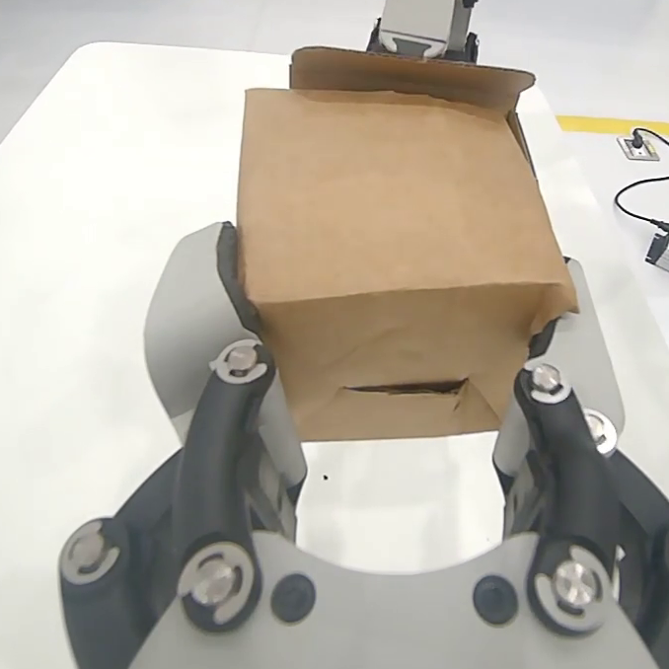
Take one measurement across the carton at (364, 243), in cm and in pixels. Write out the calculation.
True span ≈ 7.5 cm
Endpoints: (238, 247), (556, 237)
Apparent span = √((556 - 238)² + (247 - 237)²) = 318 px
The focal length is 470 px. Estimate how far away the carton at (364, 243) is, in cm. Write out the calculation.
Depth = focal length × true span / apparent span = 470 × 7.5 / 318 = 11.1 cm
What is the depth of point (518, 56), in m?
1.992
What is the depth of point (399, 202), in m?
0.117
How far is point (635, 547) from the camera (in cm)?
7.3
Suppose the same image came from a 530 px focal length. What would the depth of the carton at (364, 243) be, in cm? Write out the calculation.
Depth = focal length × true span / apparent span = 530 × 7.5 / 318 = 12.5 cm
